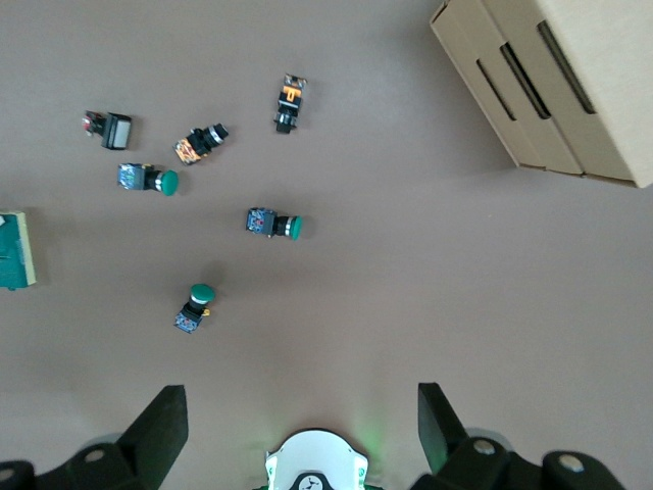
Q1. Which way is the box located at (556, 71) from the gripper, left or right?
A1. right

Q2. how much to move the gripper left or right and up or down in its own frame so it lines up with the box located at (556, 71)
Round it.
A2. right by 21 cm, then up by 19 cm

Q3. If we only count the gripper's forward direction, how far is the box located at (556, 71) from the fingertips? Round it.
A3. 20 cm

